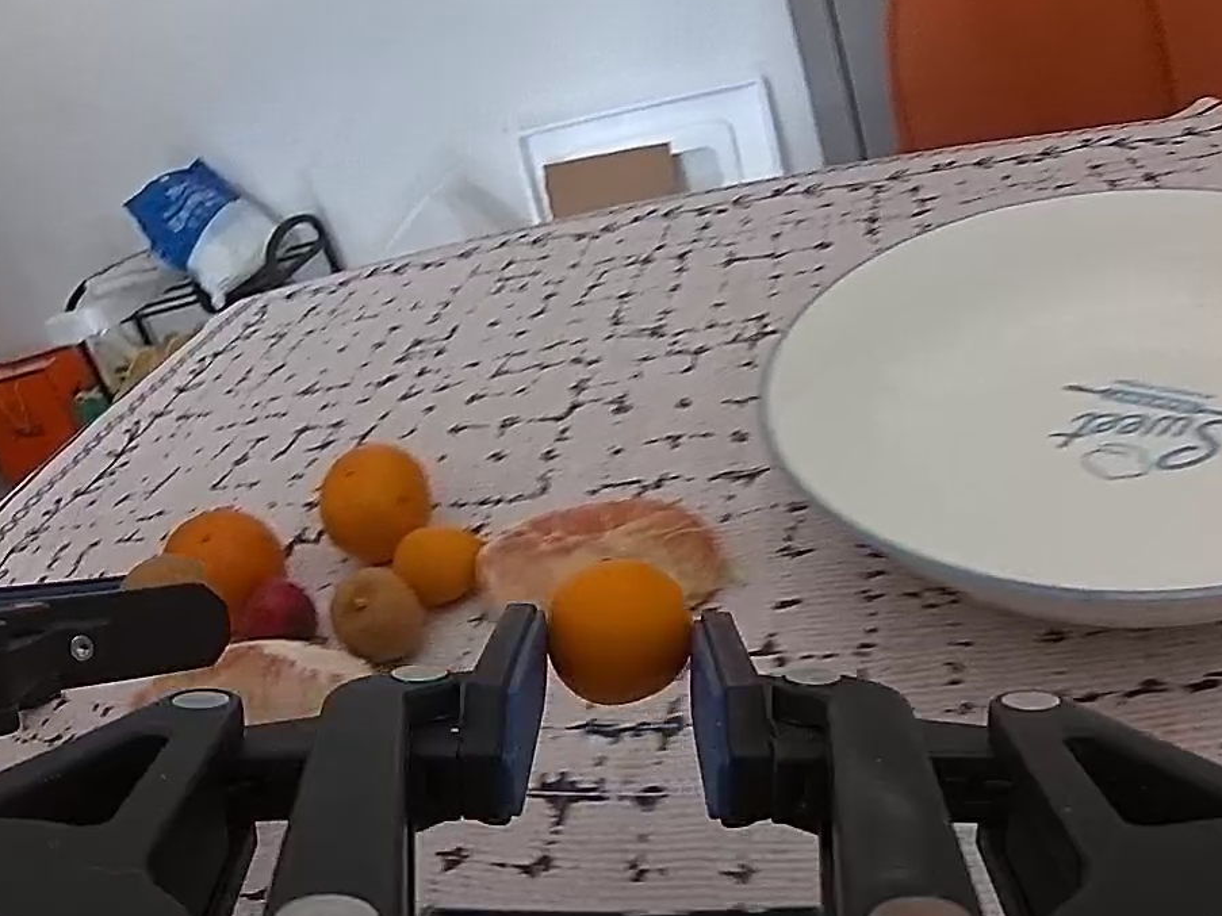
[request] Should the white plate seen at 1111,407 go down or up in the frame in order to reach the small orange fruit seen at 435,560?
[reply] down
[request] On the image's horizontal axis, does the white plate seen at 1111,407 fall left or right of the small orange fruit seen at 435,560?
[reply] right
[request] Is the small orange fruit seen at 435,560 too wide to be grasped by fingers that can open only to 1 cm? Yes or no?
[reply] yes
